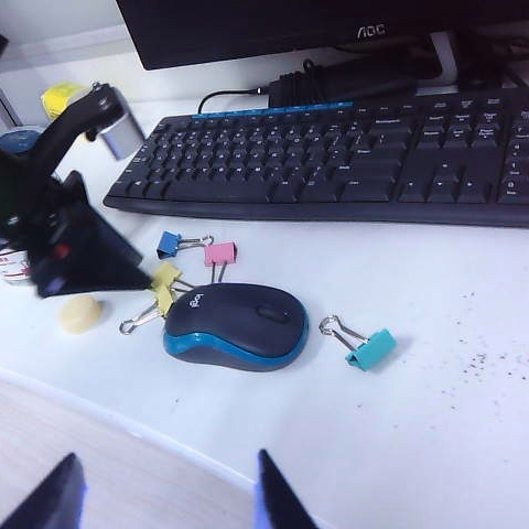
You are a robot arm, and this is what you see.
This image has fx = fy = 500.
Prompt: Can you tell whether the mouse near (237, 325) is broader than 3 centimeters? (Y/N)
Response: Y

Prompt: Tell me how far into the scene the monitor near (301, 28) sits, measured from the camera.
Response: about 0.453 meters

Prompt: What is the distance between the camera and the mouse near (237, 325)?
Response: about 0.305 meters

